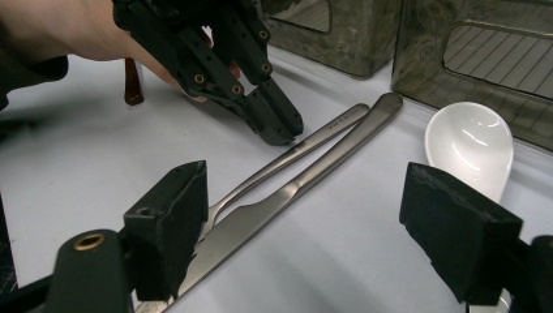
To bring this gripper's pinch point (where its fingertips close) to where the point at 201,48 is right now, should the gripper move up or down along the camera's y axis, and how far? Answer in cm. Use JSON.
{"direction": "up", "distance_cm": 6.9}

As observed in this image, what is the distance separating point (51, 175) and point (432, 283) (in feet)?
0.880

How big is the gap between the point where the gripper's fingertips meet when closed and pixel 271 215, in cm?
5.6

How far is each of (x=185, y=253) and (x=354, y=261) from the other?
89 mm

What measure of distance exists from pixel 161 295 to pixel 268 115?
0.127 metres

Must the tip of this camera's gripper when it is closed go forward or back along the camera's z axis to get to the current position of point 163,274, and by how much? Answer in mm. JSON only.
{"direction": "back", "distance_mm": 45}

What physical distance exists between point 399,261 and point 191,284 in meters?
0.103

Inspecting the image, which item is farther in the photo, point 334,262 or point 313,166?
point 313,166

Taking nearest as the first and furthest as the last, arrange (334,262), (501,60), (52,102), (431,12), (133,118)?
1. (334,262)
2. (431,12)
3. (501,60)
4. (133,118)
5. (52,102)

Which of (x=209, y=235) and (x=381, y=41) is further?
(x=381, y=41)

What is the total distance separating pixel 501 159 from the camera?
0.149 m

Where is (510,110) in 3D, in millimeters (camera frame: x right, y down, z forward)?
(132, -26, 158)

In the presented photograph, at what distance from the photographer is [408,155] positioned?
0.173 metres

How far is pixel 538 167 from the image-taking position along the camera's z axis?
154 millimetres

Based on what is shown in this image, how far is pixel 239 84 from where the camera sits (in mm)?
172

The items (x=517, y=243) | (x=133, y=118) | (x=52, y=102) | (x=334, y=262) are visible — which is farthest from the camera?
(x=52, y=102)

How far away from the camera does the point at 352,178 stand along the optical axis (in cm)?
17.0

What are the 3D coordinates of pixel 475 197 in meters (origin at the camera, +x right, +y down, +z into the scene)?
(0.051, 0.010, 0.071)

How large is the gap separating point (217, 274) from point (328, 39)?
192mm

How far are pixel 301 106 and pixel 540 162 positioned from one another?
149 millimetres

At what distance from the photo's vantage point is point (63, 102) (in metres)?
0.298

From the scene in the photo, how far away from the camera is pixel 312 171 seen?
0.174 meters

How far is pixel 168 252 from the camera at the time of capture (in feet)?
0.227

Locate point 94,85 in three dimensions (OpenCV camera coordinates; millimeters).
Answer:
(-200, -79, 310)

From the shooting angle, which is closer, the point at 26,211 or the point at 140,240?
the point at 140,240

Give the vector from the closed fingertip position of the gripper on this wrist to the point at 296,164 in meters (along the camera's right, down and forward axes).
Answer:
(0.004, -0.001, 0.072)

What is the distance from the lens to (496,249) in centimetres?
6.4
